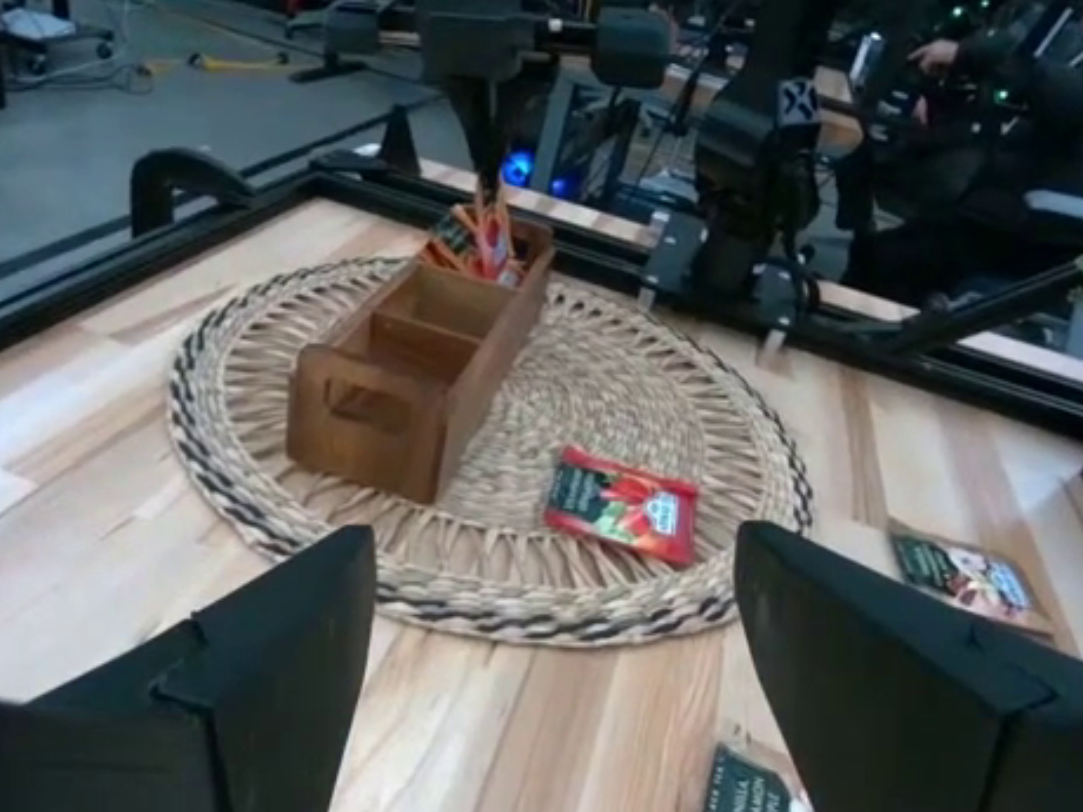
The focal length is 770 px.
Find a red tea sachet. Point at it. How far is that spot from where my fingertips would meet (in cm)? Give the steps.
Where the fingertips would meet: at (563, 561), depth ≈ 11.0 cm
Red tea sachet: at (615, 504), depth ≈ 39.1 cm
Ahead = object depth − fingertip depth = 39.1 − 11.0 = 28.1 cm
Right of the fingertips ≈ 5.3 cm
Down from the fingertips ≈ 2.0 cm
Straight-line distance = √(ahead² + right² + down²) = √(28.1² + 5.3² + 2.0²) = 28.7 cm
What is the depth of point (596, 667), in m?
0.317
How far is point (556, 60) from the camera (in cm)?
40.5
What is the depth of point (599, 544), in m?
0.374
